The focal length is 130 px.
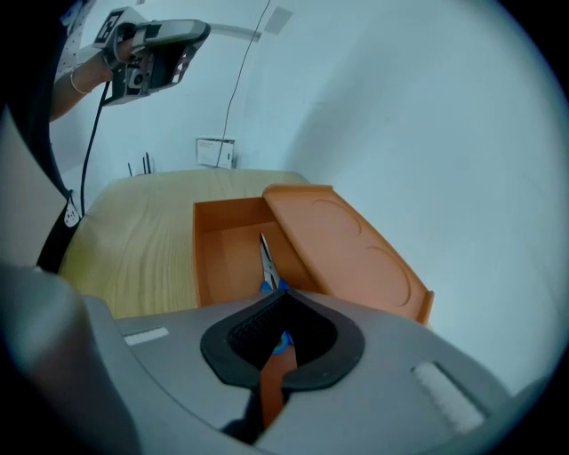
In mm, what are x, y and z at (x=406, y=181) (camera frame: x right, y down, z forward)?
(233, -82, 201)

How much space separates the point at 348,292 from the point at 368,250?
7.2 centimetres

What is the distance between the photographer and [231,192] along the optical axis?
275 millimetres

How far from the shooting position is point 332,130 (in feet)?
1.061

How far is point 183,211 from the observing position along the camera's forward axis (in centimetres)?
20.1

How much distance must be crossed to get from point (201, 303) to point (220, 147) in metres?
1.024

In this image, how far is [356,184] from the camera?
29.8 cm

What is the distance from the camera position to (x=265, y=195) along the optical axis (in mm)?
181

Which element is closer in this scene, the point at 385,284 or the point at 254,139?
the point at 385,284

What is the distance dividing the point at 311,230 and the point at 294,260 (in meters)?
0.057

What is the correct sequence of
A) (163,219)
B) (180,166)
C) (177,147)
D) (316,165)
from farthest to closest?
(180,166), (177,147), (316,165), (163,219)

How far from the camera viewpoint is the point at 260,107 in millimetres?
643

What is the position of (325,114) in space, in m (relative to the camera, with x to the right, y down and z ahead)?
(0.119, -0.331, 0.329)

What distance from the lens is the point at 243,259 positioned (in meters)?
0.171

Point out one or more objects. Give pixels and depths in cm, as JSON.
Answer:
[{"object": "scissors", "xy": [264, 258], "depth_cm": 17.7}, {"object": "orange container", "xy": [211, 267], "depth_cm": 15.0}]

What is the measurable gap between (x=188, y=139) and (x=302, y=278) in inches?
43.98

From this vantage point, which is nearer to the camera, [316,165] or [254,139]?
[316,165]

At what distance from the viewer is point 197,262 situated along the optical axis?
104mm
